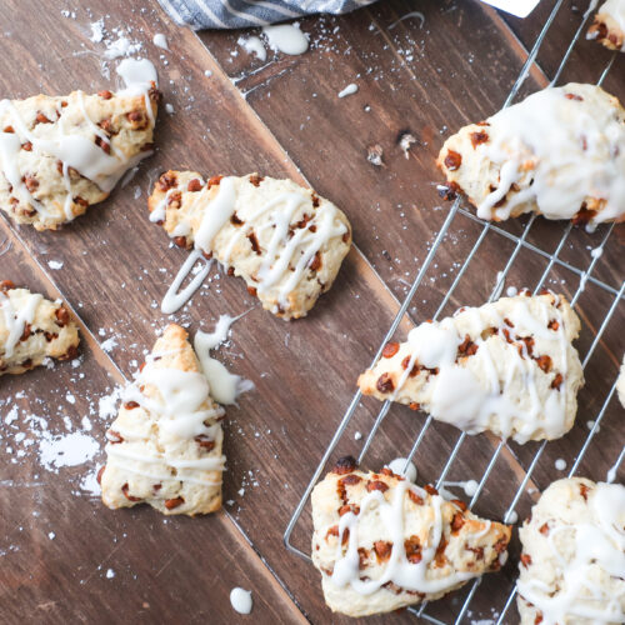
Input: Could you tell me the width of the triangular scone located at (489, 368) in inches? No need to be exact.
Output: approximately 2 inches
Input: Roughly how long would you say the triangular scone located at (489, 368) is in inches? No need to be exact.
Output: approximately 4 inches
